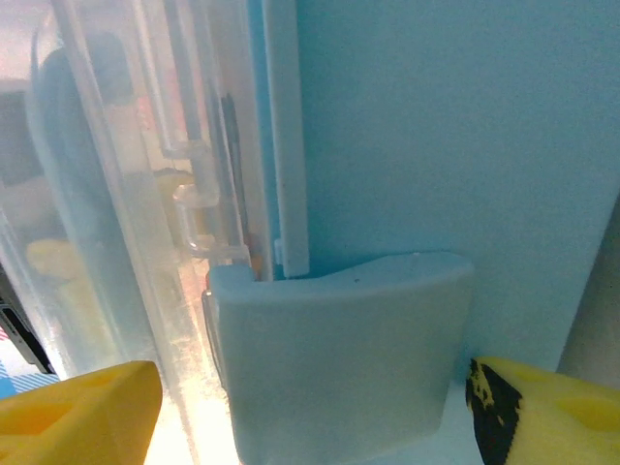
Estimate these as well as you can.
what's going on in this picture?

it's a close-up of a light blue and clear plastic case with a blue flap, with two yellow gripper fingers at the bottom of the view.

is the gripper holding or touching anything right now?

its fingers are on either side of a light blue plastic flap, but it's hard to tell if they're actually gripping it.

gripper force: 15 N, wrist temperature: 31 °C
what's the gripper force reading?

15 N

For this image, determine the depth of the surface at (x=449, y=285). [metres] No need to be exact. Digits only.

0.08

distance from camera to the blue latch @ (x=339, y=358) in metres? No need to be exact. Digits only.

0.08

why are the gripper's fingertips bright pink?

they aren't pink, they're yellow with some black on them.

